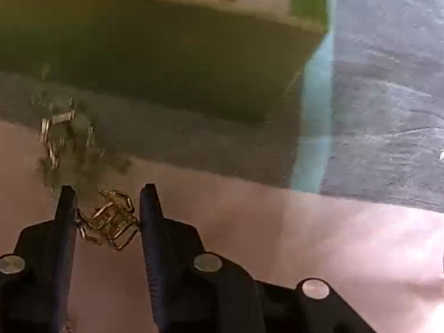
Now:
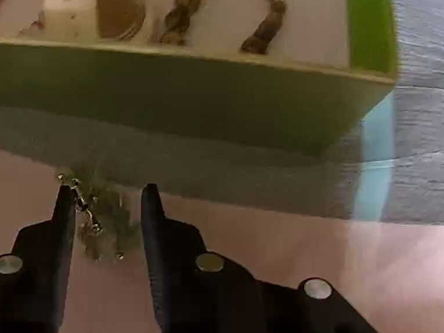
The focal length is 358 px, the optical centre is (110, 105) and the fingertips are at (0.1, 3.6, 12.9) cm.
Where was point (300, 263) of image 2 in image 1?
[237, 228]
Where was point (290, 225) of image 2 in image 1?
[228, 190]
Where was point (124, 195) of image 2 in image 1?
[65, 138]
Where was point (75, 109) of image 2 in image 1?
[30, 63]
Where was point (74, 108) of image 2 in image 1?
[29, 61]
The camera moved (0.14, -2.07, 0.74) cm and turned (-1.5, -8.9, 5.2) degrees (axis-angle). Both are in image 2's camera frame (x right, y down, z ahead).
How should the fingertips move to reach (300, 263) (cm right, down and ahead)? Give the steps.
Same point in image 1: (237, 228)
Lens distortion: too large to triangulate
Estimated depth: about 11.0 cm
Right of the camera: about 7.1 cm
Down from the camera: about 5.9 cm
From the fingertips = (right, down, depth) - fingertips = (7.1, 5.9, 11.0) - (0.1, 3.6, 12.9) = (7.0, 2.3, -1.9) cm
Would closing now pinch that exact spot? no
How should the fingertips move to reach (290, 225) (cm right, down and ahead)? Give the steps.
Same point in image 1: (228, 190)
Lens distortion: too large to triangulate
Estimated depth: about 11.7 cm
Right of the camera: about 6.8 cm
Down from the camera: about 4.5 cm
From the fingertips = (right, down, depth) - fingertips = (6.8, 4.5, 11.7) - (0.1, 3.6, 12.9) = (6.7, 0.9, -1.2) cm
Would closing now pinch that exact spot? no
